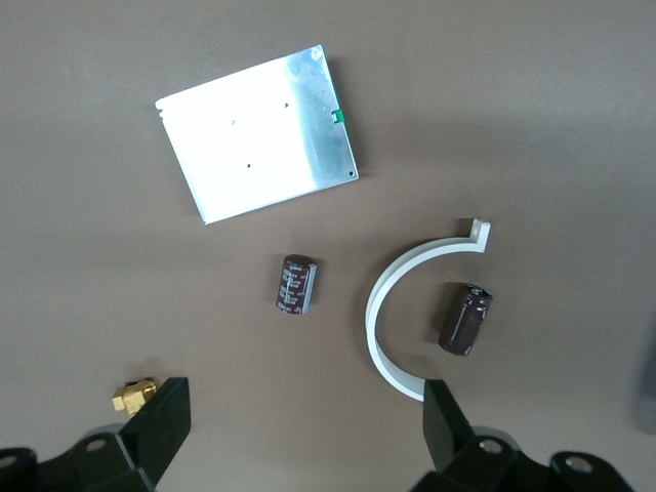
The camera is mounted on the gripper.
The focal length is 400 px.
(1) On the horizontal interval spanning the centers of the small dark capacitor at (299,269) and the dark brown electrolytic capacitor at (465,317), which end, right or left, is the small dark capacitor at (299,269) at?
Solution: left
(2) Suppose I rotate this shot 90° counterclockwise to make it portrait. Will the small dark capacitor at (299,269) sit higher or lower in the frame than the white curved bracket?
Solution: lower
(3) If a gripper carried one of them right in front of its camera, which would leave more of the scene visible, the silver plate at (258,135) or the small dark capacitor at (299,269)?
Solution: the small dark capacitor
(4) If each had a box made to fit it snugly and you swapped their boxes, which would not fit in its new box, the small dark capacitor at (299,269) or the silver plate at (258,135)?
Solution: the silver plate
